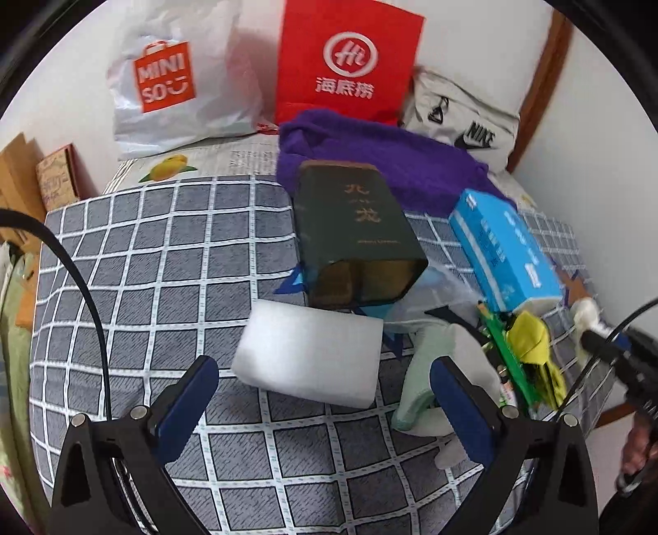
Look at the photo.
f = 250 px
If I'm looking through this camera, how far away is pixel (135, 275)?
Looks like 7.2 in.

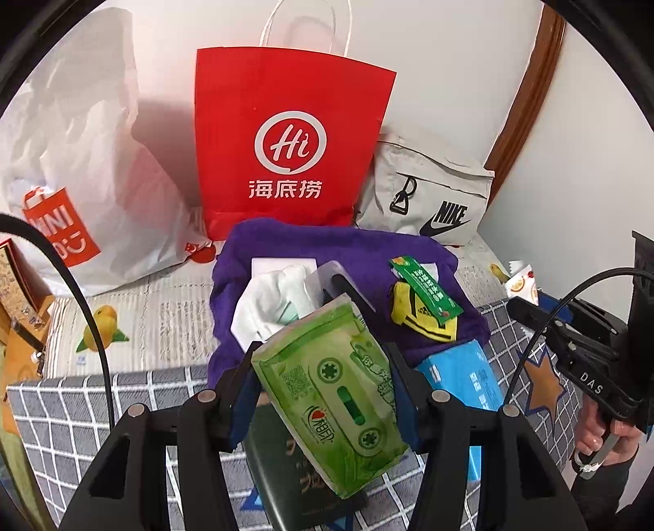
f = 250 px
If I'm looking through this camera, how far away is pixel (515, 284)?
Looks like 6.5 in.

